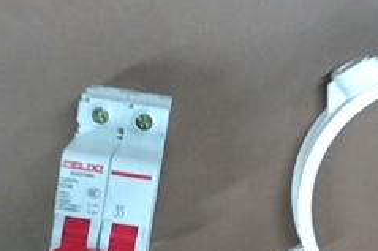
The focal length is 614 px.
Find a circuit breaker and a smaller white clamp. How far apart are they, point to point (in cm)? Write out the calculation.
Circuit breaker: at (106, 187), depth ≈ 23.0 cm
Smaller white clamp: at (350, 95), depth ≈ 27.9 cm
Gap in the image plane ≈ 10.7 cm
Depth gap = 27.9 - 23.0 = 4.9 cm
Distance = sqrt(gap in the image plane^2 + depth gap^2) = sqrt(10.7^2 + 4.9^2) = 11.8 cm
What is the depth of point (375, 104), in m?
0.295
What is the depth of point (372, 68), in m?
0.280
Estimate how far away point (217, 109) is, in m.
0.292
